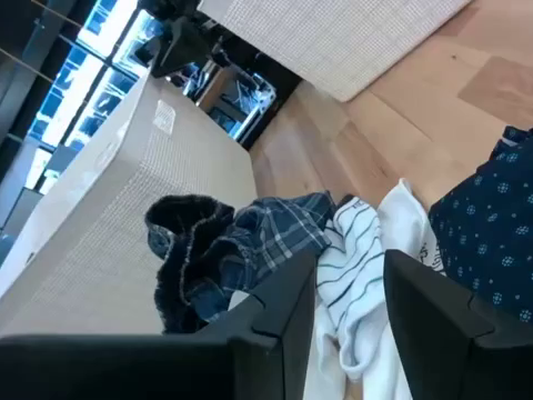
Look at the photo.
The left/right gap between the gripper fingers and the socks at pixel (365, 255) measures 29 millimeters right.
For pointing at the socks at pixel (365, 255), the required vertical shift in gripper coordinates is down.
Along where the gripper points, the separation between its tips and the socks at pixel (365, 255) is 174 millimeters.
